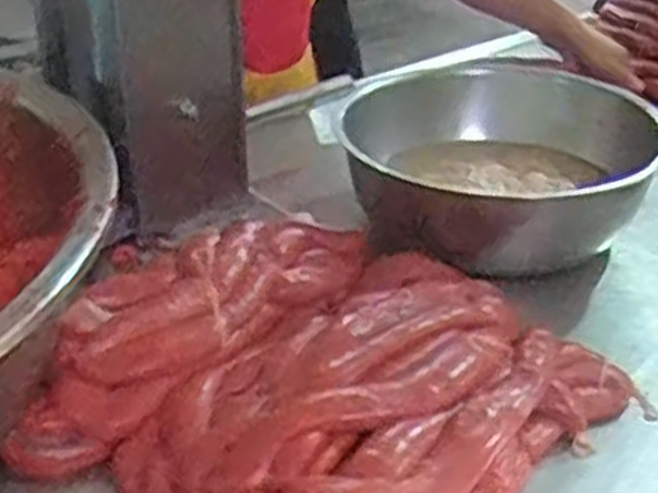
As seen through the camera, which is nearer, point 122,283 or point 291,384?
point 291,384

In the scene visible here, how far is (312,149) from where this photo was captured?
1.330 m

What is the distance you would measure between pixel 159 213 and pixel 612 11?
0.827 metres

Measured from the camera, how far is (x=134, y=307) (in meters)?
0.813

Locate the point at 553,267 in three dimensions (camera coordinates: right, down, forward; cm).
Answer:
(21.3, 2.0, 96.6)

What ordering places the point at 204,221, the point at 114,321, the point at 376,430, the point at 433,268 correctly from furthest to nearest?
the point at 204,221, the point at 433,268, the point at 114,321, the point at 376,430

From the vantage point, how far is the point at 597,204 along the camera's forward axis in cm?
91.9

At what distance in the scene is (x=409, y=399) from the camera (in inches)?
28.14

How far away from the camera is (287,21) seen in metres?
1.332

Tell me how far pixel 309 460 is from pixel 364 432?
45 millimetres

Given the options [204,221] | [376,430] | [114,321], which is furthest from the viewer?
[204,221]

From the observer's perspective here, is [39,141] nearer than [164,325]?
No

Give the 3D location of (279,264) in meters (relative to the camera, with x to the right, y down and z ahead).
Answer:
(-0.043, 0.016, 0.892)

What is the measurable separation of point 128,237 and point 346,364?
340mm

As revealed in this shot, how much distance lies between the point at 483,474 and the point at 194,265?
0.294 m

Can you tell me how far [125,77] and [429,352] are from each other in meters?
0.394

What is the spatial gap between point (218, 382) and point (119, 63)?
0.326 meters

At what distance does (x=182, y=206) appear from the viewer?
101.9 centimetres

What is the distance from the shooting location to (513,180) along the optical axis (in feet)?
3.604

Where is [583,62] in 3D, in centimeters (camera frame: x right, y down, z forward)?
(34.2, -24.7, 136.7)

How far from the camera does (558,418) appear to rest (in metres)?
0.775

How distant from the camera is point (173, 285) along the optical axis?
32.65 inches

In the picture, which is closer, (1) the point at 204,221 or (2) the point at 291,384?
(2) the point at 291,384
